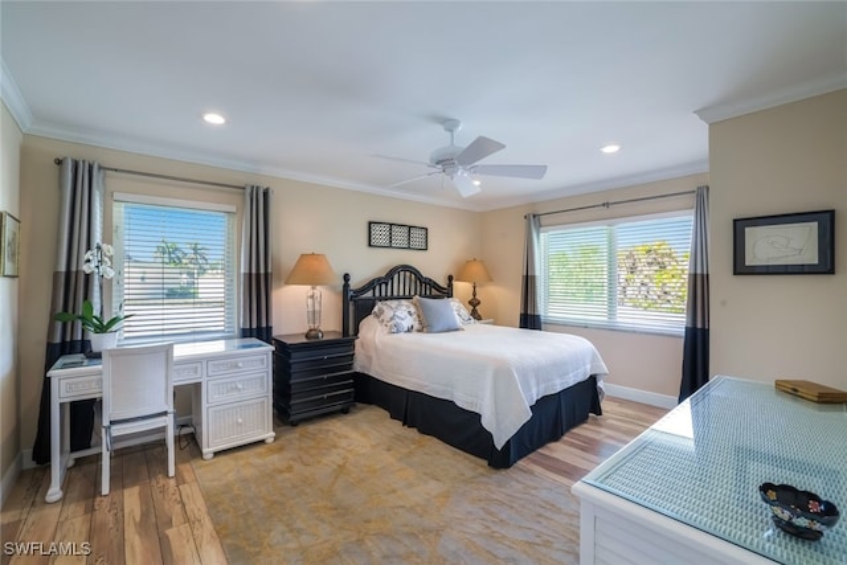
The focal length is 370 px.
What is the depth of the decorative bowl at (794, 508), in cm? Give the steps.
Opposite edges: (758, 490), (839, 517)
Physical span ~ 18.1 cm
Apparent span = sqrt((839 - 758)**2 + (517 - 490)**2) = 85 px
Distance = focal length * physical span / apparent span = 370 * 18.1 / 85 = 78.8 cm
